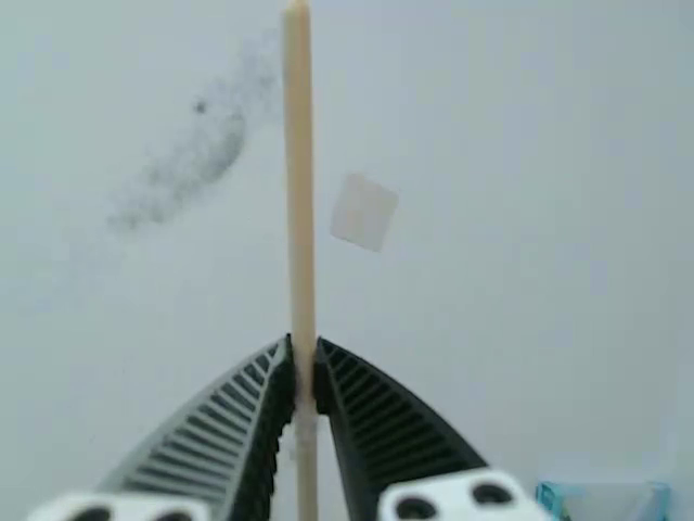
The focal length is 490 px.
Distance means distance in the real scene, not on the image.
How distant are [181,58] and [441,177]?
0.216 metres

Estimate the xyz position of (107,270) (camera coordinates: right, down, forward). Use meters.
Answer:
(-0.165, 0.009, 0.351)

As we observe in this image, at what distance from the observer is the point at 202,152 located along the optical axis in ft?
1.142

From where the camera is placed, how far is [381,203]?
1.338 feet

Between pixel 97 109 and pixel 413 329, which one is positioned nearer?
pixel 97 109

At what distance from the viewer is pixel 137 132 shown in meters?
0.331

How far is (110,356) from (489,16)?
38.2 cm

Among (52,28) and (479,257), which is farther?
(479,257)

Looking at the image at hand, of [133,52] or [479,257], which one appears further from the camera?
[479,257]

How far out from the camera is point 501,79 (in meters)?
0.390

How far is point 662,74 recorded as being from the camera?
0.413m

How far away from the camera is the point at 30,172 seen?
32.0cm

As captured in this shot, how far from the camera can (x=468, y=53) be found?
14.98 inches

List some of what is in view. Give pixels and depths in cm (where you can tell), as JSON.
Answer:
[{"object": "wooden chopstick", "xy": [300, 195]}, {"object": "pale wall", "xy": [521, 163], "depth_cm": 41.6}]

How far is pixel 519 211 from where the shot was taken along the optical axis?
431 millimetres

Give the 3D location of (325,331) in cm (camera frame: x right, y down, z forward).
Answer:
(-1.2, 6.3, 42.4)

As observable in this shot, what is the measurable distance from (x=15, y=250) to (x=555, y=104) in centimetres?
41.8

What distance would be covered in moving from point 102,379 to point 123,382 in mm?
15
